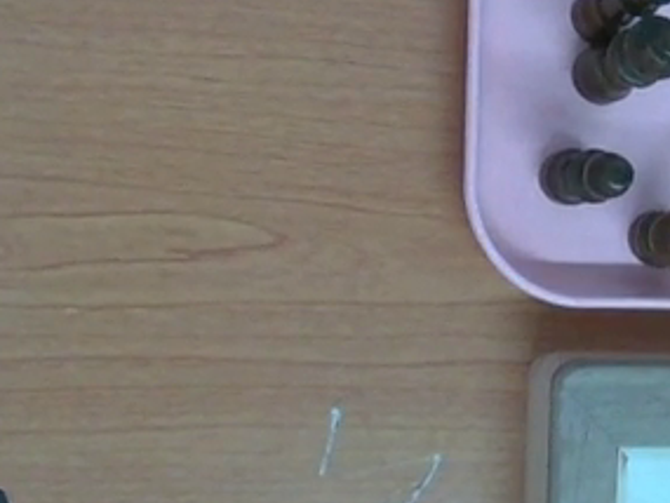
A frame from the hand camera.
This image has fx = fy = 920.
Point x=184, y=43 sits 26.0 cm from the camera.
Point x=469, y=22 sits 25.2 cm from the camera.
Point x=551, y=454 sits 24.7 cm from the camera.
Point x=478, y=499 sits 26.8 cm from the camera.
